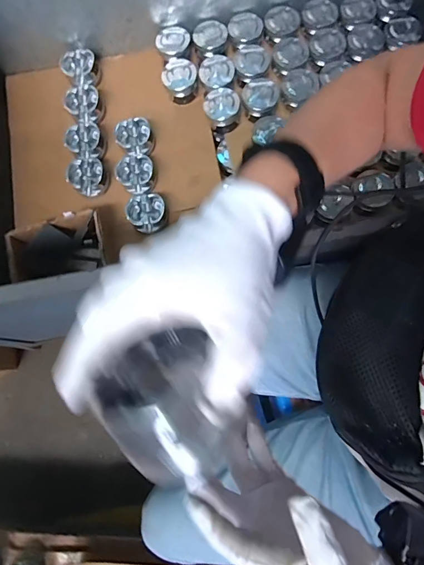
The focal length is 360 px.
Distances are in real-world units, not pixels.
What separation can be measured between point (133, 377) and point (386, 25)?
1.052 meters

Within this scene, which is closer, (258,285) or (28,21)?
(258,285)

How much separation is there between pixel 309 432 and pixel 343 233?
0.274 m

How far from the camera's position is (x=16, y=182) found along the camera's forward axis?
90.3 cm

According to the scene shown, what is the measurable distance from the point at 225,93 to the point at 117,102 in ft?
0.906

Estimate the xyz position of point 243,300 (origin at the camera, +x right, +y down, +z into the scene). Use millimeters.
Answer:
(16, 9, 190)

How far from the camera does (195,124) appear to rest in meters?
0.872

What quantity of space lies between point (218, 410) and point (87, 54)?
0.992 meters

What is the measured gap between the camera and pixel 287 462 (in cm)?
46.6

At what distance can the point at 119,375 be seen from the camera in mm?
215

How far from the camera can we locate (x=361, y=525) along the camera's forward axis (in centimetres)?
40.5

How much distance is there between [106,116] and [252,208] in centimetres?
81.5

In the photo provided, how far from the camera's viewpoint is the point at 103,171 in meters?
0.850

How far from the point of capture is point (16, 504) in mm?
822

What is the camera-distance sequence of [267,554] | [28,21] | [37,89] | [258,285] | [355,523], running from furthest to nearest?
[37,89] > [28,21] > [355,523] > [267,554] > [258,285]

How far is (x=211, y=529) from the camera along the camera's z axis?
0.225m

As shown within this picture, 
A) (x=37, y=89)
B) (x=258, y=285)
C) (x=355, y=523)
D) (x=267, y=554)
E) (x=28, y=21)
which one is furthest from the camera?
(x=37, y=89)

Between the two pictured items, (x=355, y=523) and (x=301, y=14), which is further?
(x=301, y=14)

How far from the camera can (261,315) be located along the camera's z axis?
191mm

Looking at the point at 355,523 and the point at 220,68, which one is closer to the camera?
the point at 355,523

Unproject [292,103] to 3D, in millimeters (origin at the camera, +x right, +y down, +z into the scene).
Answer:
(187, -416, 844)

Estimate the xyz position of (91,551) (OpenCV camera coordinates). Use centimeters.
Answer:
(-25.4, 56.8, 76.7)

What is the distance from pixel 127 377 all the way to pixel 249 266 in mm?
98
